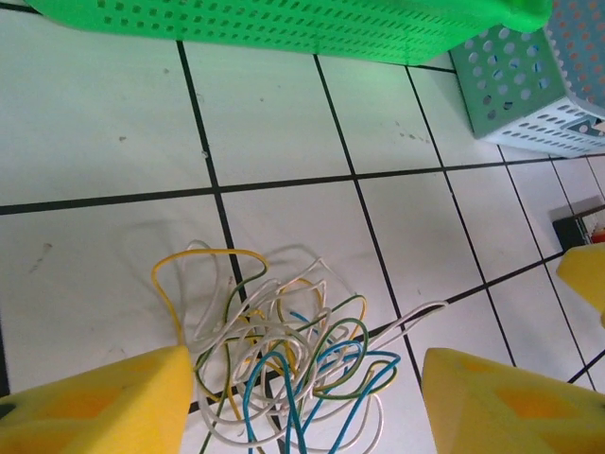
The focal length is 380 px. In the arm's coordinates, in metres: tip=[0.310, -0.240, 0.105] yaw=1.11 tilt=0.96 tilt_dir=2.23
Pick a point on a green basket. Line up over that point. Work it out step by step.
Green basket: pixel (408, 32)
Where the gripper would land: (195, 368)
Error right in the picture ≈ 0.105 m
Error up in the picture ≈ 0.213 m
Picture right, in the arm's axes = (cos(yaw), sin(yaw)) = (cos(1.11), sin(1.11)) = (0.445, 0.896)
Picture up, in the arm's axes = (-sin(yaw), cos(yaw)) = (-0.896, 0.445)
Move = error right · picture right + error up · picture up = 0.105 · (0.445, 0.896) + 0.213 · (-0.896, 0.445) = (-0.144, 0.189) m
New position = tip + move = (0.310, -0.240) + (-0.144, 0.189) = (0.166, -0.051) m
Distance to move = √((-0.144)² + 0.189²) = 0.238 m
Lined up before moving (within 0.02 m)? 0.238 ≥ 0.02, so no
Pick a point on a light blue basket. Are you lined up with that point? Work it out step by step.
Light blue basket: pixel (532, 85)
Where the gripper would land: (195, 368)
Error right in the picture ≈ 0.229 m
Error up in the picture ≈ 0.214 m
Picture right, in the arm's axes = (cos(yaw), sin(yaw)) = (cos(1.11), sin(1.11)) = (0.445, 0.896)
Picture up, in the arm's axes = (-sin(yaw), cos(yaw)) = (-0.896, 0.445)
Move = error right · picture right + error up · picture up = 0.229 · (0.445, 0.896) + 0.214 · (-0.896, 0.445) = (-0.090, 0.300) m
New position = tip + move = (0.310, -0.240) + (-0.090, 0.300) = (0.220, 0.060) m
Distance to move = √((-0.090)² + 0.300²) = 0.313 m
Lined up (within 0.02 m)? 0.313 ≥ 0.02, so no
